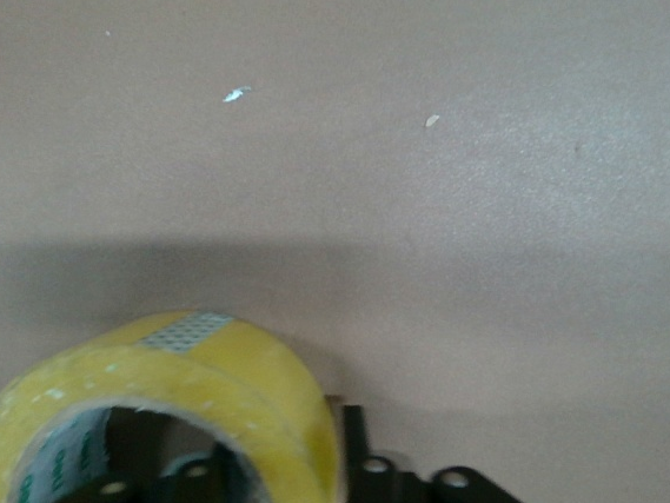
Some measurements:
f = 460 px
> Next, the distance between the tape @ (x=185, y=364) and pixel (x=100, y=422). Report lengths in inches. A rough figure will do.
about 3 inches
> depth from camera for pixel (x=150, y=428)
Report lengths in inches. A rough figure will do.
about 6 inches
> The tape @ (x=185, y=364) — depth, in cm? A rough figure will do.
about 11 centimetres
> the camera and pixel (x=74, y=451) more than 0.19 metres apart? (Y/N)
N
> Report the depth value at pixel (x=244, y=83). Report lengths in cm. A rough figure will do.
about 15 centimetres
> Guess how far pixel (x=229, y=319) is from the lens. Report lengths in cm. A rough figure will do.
about 15 centimetres
